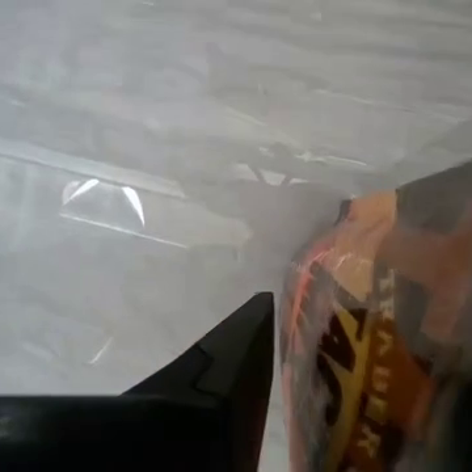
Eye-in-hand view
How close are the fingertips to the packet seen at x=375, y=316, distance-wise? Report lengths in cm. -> 4.4
